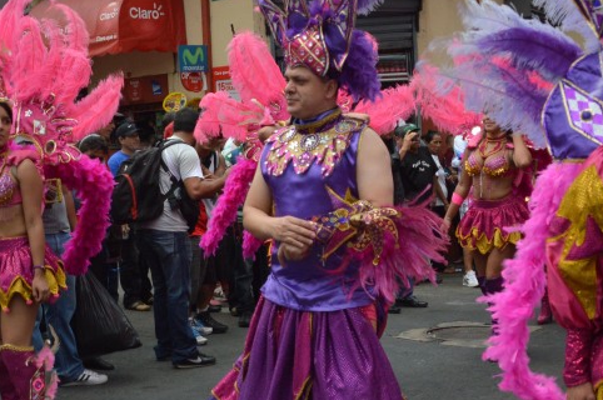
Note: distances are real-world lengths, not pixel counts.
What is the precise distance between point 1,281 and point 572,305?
12.0 ft

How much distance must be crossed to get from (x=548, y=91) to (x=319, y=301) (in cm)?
139

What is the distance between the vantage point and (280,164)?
14.1ft

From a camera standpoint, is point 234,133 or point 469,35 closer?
point 469,35

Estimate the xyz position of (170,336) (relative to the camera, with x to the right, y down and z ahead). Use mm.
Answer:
(-1036, 1097, 7942)

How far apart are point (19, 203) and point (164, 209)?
2.07 metres

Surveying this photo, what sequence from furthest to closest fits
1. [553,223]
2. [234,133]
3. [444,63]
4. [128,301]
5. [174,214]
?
[128,301]
[174,214]
[234,133]
[444,63]
[553,223]

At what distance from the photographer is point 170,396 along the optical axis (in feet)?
22.7

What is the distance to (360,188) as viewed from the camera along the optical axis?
418 cm

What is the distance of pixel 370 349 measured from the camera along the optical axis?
4.12 metres

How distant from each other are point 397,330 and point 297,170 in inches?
194

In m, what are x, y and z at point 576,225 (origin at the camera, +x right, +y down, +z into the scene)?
(0.82, 0.08, 2.85)

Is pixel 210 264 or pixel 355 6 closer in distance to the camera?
pixel 355 6

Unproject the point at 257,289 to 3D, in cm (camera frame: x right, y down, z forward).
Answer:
(-46, 95, 1046)

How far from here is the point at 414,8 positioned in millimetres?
16111

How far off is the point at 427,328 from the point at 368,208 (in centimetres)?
507

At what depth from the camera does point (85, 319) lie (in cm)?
750

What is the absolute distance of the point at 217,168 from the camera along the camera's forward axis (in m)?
8.91

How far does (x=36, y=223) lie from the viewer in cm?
573

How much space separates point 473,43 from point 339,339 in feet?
4.61

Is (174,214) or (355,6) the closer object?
(355,6)

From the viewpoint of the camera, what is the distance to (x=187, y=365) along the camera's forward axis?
25.7ft

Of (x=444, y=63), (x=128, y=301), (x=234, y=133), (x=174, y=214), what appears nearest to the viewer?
(x=444, y=63)
